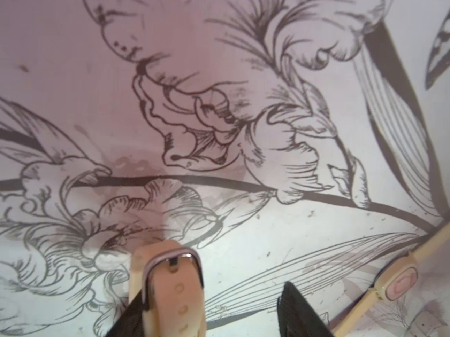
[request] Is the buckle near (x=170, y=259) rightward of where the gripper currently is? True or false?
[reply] false
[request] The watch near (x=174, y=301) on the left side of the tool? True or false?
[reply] true
